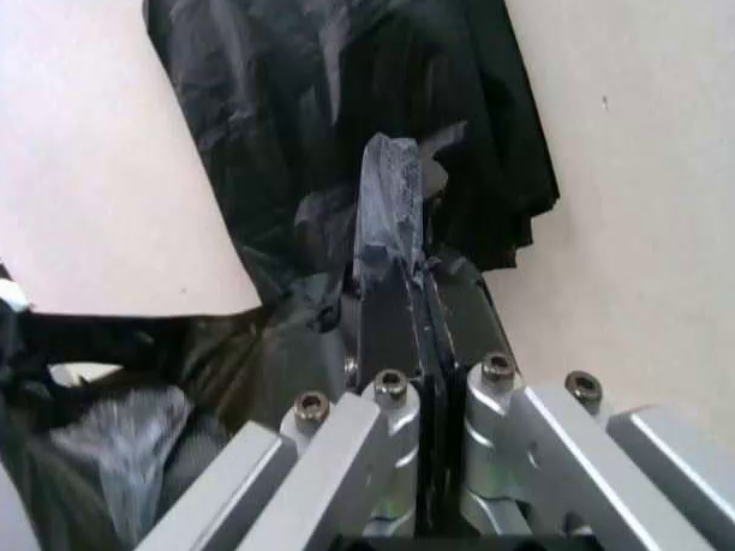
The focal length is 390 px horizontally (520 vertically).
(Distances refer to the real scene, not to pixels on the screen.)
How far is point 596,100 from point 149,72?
45.4 centimetres

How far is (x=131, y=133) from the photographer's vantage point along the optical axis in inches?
18.13

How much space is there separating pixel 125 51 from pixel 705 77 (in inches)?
21.95

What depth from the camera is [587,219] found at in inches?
14.29

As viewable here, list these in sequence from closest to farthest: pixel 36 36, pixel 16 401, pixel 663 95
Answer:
pixel 16 401 → pixel 663 95 → pixel 36 36

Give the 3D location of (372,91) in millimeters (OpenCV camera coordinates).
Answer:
(5, -115, 326)

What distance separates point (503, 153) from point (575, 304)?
0.162m

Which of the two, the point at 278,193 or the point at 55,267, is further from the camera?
the point at 55,267

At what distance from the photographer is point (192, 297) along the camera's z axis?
0.512 m

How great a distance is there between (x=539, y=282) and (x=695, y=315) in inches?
5.51

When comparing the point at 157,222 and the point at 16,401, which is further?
the point at 157,222

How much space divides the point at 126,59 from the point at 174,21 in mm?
101

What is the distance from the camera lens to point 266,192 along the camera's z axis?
40.4 centimetres

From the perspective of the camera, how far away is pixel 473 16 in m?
0.283

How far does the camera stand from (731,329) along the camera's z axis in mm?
358

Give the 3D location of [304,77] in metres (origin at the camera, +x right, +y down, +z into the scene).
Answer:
(-0.056, -0.132, 0.345)

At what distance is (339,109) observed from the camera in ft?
1.125

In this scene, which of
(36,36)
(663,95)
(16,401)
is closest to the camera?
(16,401)

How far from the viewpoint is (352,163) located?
1.185ft

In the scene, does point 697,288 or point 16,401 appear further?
point 697,288

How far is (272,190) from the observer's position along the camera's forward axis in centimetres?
40.0

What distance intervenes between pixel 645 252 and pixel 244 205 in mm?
397

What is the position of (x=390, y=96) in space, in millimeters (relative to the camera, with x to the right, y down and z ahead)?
(19, -111, 321)
